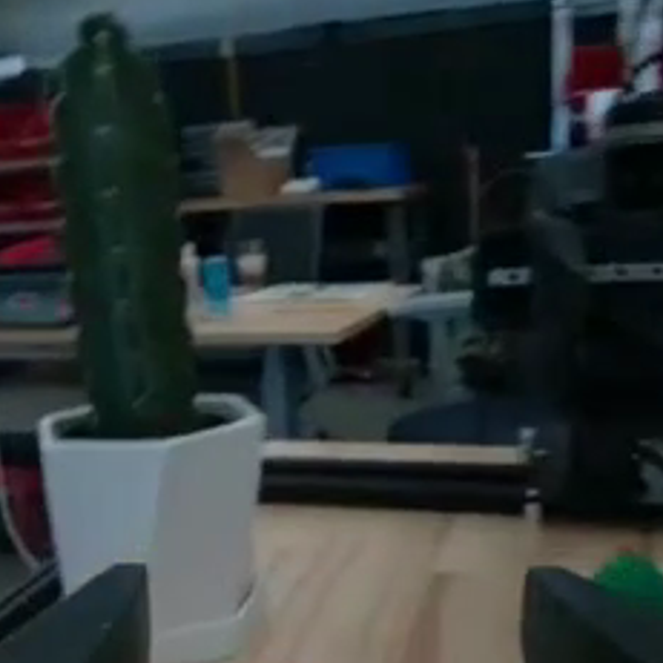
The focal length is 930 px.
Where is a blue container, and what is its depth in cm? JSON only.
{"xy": [368, 165], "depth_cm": 385.8}
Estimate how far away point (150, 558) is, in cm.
52.6
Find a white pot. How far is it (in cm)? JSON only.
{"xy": [150, 500], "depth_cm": 51.3}
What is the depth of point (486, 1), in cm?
446.2
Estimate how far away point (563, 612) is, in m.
0.095
